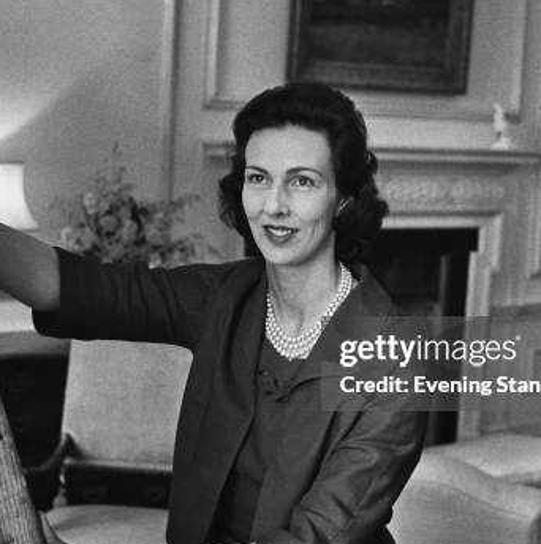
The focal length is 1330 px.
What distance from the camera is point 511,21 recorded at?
6924mm

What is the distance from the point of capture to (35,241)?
175cm

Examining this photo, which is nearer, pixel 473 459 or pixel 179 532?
pixel 179 532

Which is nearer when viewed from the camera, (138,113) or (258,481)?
(258,481)

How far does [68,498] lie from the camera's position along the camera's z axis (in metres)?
4.44

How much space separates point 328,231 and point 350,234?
7cm

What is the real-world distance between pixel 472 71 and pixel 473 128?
293mm

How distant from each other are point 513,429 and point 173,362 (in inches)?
131

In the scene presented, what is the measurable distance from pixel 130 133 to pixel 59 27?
550 mm

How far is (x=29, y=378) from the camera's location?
482 cm

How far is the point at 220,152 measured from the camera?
5.81m

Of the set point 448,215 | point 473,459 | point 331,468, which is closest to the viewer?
point 331,468

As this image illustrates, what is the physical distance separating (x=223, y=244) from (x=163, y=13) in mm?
1089

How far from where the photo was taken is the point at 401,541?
11.0 ft

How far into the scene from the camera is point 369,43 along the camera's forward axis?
6297mm

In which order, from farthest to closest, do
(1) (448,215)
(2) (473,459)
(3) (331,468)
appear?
1. (1) (448,215)
2. (2) (473,459)
3. (3) (331,468)

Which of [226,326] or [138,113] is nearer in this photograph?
[226,326]

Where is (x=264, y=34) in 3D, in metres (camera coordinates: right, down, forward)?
(-0.02, -1.08, 5.98)

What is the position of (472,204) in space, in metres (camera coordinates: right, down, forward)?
(1.02, -0.34, 6.77)

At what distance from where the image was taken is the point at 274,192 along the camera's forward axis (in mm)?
1670

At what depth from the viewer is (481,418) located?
7124mm

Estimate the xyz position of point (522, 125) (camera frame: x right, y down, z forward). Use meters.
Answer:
(1.34, -0.78, 7.08)

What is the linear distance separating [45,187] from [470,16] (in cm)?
246
